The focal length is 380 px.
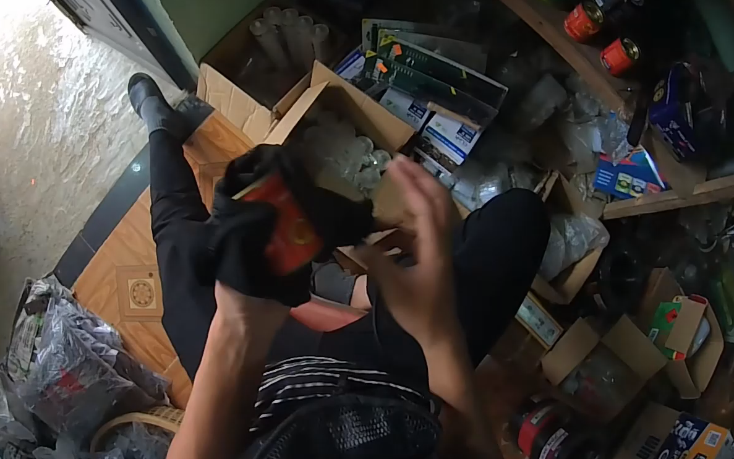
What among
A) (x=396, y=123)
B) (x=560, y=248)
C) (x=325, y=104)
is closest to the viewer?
(x=396, y=123)

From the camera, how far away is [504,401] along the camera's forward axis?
1.11m

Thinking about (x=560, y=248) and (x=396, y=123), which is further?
(x=560, y=248)

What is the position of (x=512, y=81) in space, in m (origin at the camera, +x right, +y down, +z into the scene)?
(0.373, -0.360, 0.851)

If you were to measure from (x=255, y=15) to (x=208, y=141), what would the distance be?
0.41 metres

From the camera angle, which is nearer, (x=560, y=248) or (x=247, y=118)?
(x=247, y=118)

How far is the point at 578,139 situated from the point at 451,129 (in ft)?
1.37

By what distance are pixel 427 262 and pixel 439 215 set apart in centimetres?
3.9

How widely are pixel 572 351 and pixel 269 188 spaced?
99.0 centimetres

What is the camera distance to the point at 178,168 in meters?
0.84

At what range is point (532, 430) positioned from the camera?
0.97m

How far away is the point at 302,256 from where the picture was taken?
0.27 metres

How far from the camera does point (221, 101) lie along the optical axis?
33.57 inches

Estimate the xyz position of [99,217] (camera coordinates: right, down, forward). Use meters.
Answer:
(-0.791, -0.032, 0.931)

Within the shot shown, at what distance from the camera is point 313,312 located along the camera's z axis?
0.59 metres

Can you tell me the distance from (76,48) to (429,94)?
1290mm

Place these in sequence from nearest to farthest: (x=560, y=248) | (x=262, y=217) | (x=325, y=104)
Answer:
(x=262, y=217) < (x=325, y=104) < (x=560, y=248)

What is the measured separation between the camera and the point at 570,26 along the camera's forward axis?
0.54 meters

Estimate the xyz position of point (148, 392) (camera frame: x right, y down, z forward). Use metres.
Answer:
(-0.587, 0.460, 0.854)

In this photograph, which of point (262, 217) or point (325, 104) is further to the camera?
point (325, 104)

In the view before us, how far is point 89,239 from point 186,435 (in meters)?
0.93

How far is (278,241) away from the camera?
0.850 feet

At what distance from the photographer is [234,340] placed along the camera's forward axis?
11.56 inches
